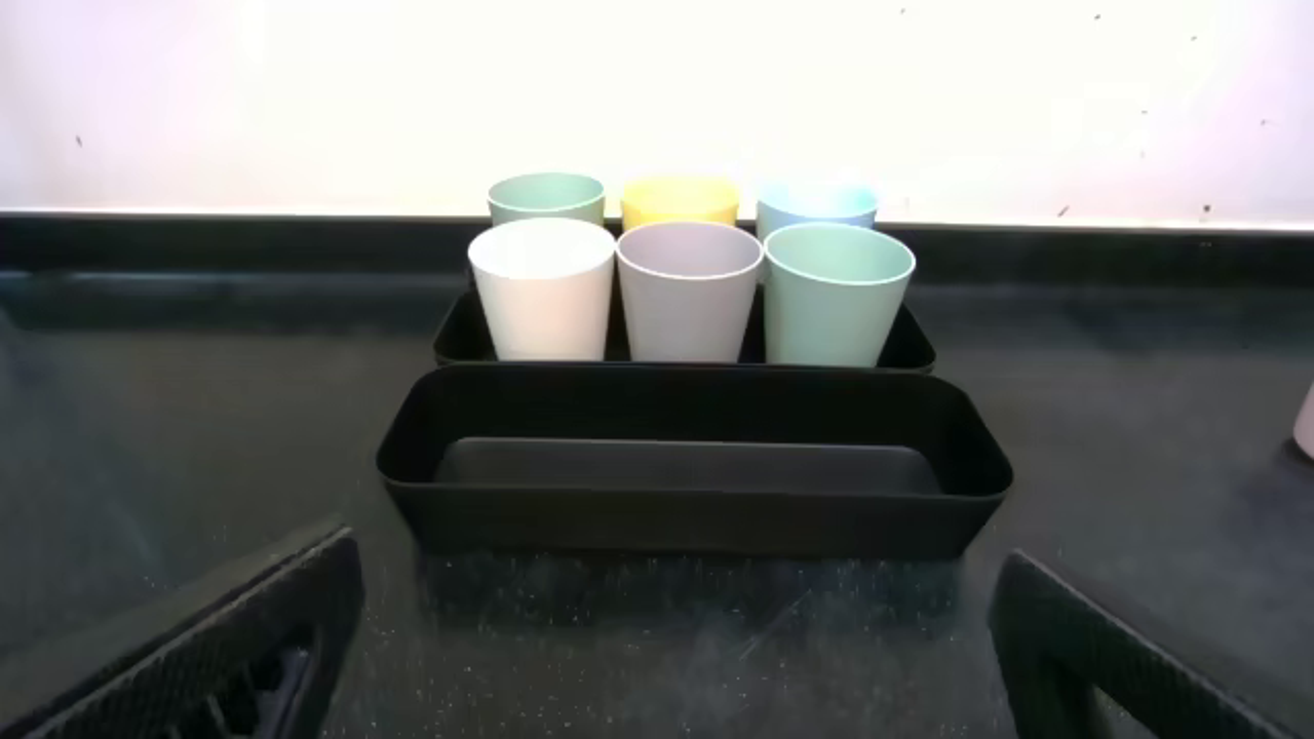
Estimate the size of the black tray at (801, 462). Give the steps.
True span ≈ 26.7 cm
Edge pixels: (378, 453), (1009, 465)
Apparent span = sqrt((1009 - 378)^2 + (465 - 453)^2) = 631 px
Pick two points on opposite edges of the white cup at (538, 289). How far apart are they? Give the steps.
True span ≈ 6.7 cm
Edge pixels: (479, 289), (610, 289)
Apparent span = 610 - 479 = 131 px
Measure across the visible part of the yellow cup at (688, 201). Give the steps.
True span ≈ 7.3 cm
Edge pixels: (622, 204), (737, 199)
Apparent span = sqrt((737 - 622)^2 + (204 - 199)^2) = 115 px
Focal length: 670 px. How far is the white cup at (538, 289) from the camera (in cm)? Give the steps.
Distance from the camera = focal length * true span / apparent span = 670 * 6.7 / 131 = 34.3 cm
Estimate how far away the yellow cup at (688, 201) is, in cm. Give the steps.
Distance from the camera = focal length * true span / apparent span = 670 * 7.3 / 115 = 42.5 cm
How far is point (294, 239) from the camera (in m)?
0.505
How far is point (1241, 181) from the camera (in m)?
0.465
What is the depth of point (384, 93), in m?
0.454
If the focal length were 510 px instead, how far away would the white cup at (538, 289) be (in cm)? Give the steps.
Distance from the camera = focal length * true span / apparent span = 510 * 6.7 / 131 = 26.1 cm
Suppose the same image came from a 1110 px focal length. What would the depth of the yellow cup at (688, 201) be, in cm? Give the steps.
Distance from the camera = focal length * true span / apparent span = 1110 * 7.3 / 115 = 70.5 cm
